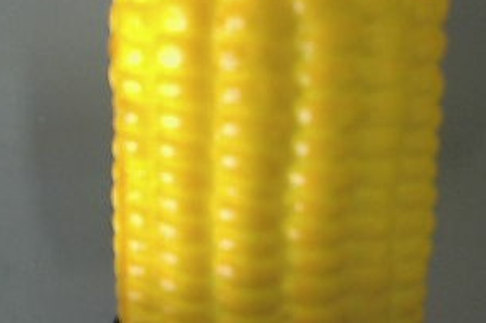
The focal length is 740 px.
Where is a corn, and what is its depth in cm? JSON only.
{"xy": [280, 10], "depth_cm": 8.1}
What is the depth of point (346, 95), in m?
0.08
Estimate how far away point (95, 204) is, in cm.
16.9
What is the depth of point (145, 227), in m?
0.09
